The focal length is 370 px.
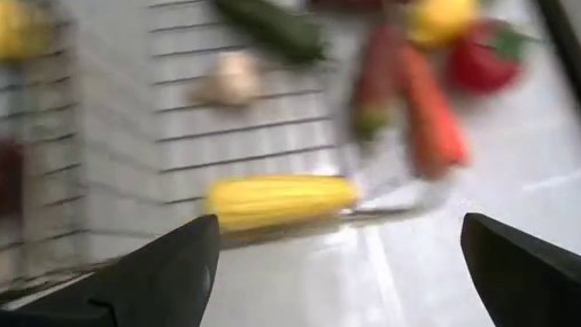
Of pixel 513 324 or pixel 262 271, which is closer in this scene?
pixel 513 324

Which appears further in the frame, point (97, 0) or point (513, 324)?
point (97, 0)

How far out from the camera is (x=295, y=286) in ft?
0.995

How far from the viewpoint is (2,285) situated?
11.72 inches

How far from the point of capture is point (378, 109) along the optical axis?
315 mm

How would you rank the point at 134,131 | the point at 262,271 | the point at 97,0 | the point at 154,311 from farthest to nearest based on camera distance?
the point at 97,0, the point at 134,131, the point at 262,271, the point at 154,311

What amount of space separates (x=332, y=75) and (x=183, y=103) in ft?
0.469

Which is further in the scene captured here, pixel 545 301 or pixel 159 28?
pixel 159 28

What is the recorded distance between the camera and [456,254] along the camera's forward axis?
0.313 m

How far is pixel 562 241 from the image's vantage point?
0.318 meters

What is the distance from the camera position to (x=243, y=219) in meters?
0.284

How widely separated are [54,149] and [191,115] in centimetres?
12.0

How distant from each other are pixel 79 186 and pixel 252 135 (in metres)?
0.152

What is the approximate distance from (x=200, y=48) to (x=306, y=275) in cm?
23.5

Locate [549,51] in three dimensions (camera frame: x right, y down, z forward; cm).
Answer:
(26.8, -11.6, 37.4)

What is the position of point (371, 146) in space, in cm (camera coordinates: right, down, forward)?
(7.4, -1.6, 34.1)

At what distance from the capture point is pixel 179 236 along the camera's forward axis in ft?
0.294

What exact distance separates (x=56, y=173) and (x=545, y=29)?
494 millimetres

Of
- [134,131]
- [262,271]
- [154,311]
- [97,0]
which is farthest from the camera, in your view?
[97,0]

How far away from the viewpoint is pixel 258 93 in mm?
352

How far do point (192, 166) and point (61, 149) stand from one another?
114 mm

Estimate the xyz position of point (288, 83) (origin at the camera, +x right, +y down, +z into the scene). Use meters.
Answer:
(-0.001, -0.076, 0.358)

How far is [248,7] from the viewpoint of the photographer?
34.5cm
